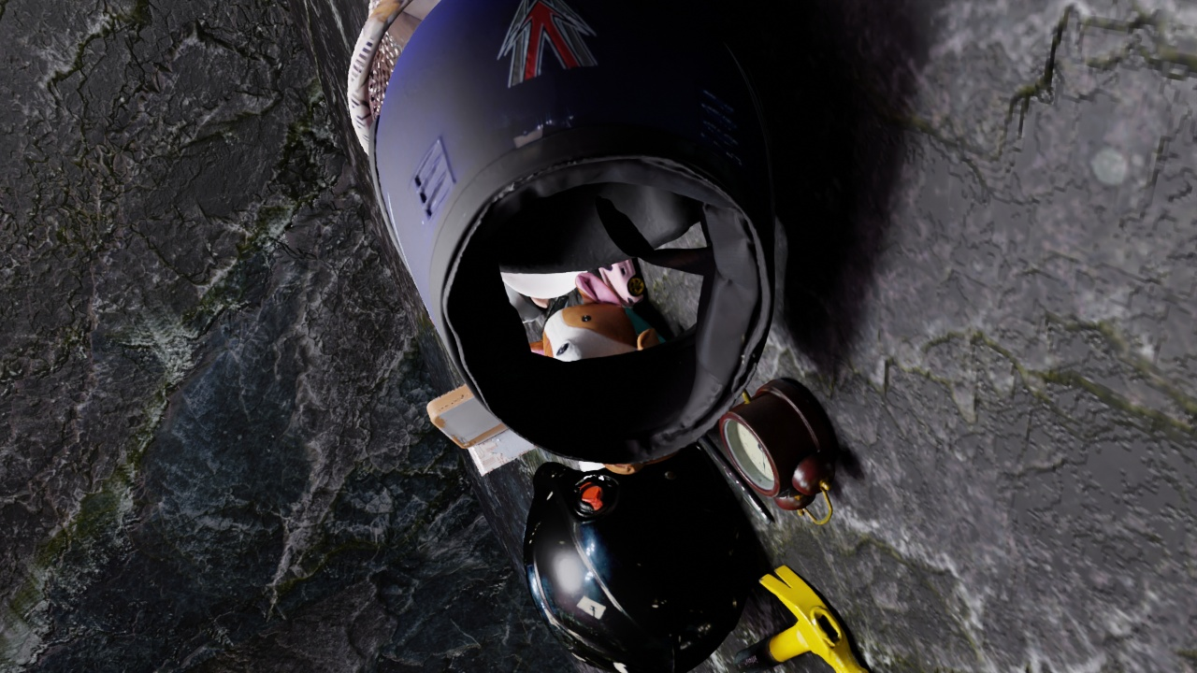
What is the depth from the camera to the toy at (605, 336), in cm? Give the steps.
Edge pixels: (577, 275), (652, 464)
True span across the line of sight ≈ 20.1 cm
Span in pixels = √((652 - 577)² + (464 - 275)²) = 203 px
Focal length ≈ 860 px
Depth = focal length · true span / span in pixels = 860 · 20.1 / 203 = 85.2 cm
